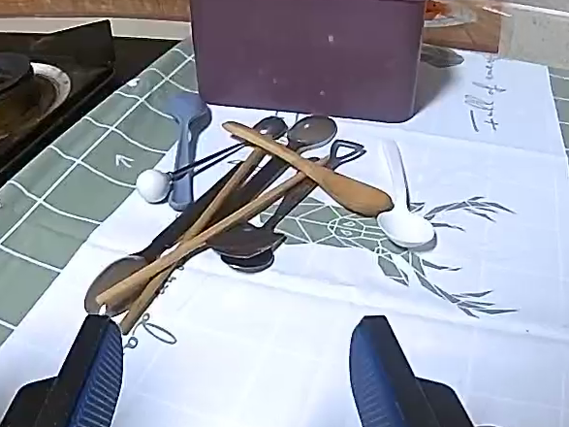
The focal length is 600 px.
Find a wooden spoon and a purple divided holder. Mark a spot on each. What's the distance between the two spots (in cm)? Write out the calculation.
Wooden spoon: at (349, 194), depth ≈ 38.3 cm
Purple divided holder: at (279, 36), depth ≈ 45.3 cm
Offset across the image ≈ 12.7 cm
Depth offset = 45.3 - 38.3 = 7.0 cm
Total distance = sqrt(offset across the image^2 + depth offset^2) = sqrt(12.7^2 + 7.0^2) = 14.5 cm
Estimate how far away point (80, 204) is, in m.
0.392
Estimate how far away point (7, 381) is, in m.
0.271
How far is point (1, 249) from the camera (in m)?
0.347
